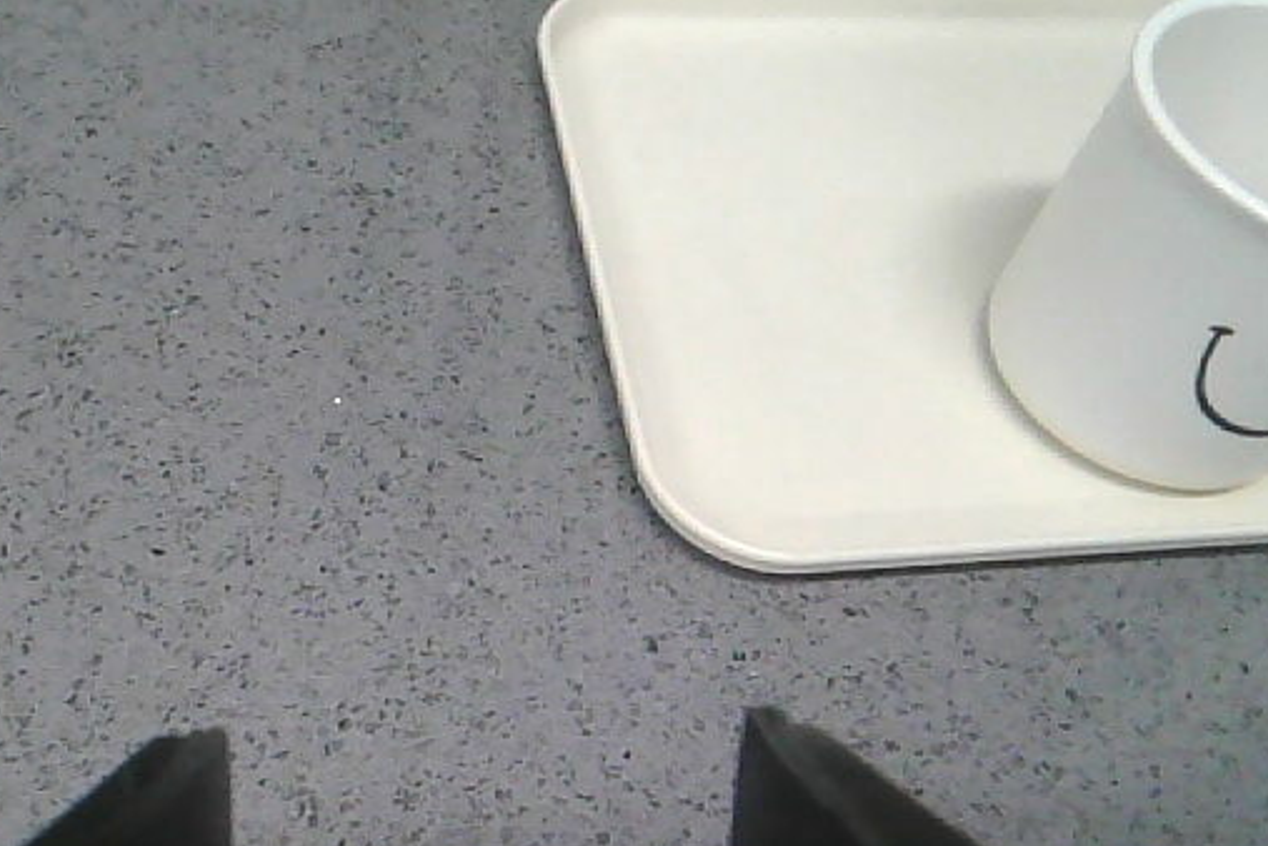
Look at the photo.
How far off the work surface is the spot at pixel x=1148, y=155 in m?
Approx. 0.084 metres
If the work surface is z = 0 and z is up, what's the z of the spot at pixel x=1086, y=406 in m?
Approx. 0.020 metres
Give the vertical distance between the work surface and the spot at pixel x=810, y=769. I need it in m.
Approx. 0.152 metres
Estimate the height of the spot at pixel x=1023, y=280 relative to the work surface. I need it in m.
Approx. 0.030 metres
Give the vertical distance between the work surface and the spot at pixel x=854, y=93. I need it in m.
Approx. 0.000 metres
